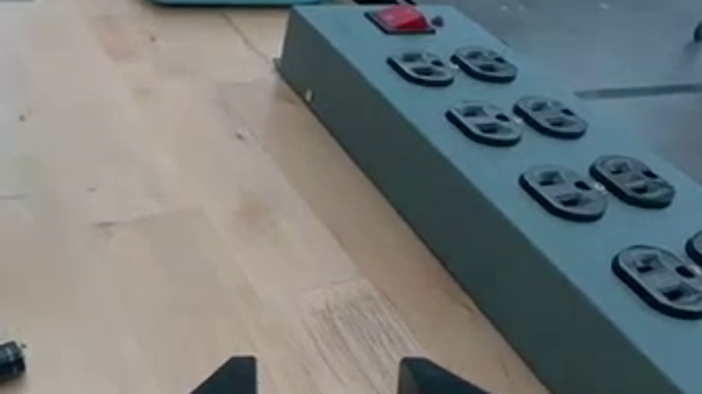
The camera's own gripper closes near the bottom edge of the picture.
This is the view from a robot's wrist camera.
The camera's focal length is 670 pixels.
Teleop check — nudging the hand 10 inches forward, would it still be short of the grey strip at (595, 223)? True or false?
False.
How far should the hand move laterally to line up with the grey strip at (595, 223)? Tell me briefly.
It's 4.2 inches right.
